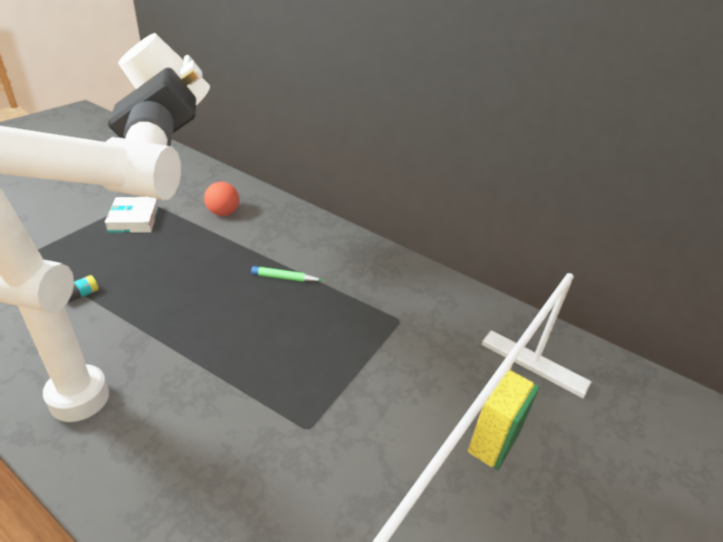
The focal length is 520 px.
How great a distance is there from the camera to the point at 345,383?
728 millimetres

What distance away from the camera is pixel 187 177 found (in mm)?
1155

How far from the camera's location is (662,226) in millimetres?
906

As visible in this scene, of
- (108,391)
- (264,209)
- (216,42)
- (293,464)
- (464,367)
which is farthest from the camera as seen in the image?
(216,42)

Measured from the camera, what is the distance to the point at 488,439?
562 mm

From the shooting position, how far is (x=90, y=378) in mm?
660

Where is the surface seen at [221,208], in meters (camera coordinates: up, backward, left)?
(0.121, -1.005, 0.270)

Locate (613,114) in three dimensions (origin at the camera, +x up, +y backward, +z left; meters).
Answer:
(0.262, -0.869, -0.421)

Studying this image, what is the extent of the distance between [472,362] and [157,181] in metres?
0.509

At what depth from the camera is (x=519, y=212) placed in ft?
3.472

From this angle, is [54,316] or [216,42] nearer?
[54,316]

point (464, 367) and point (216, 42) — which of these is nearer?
point (464, 367)

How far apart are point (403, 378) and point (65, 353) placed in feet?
1.416

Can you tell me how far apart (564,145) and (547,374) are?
1.415ft

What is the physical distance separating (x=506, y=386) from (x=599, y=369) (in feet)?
1.009

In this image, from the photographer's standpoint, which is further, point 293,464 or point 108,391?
point 108,391

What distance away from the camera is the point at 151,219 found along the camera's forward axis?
3.226ft

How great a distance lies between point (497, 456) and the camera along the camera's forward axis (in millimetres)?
569

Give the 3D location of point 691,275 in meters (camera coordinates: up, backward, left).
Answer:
(-0.009, -0.916, -0.582)

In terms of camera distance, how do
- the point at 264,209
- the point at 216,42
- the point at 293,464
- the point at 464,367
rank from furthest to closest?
the point at 216,42 → the point at 264,209 → the point at 464,367 → the point at 293,464

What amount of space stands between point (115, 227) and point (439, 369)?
645 mm

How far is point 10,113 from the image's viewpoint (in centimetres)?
226.3

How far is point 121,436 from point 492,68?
84.7cm
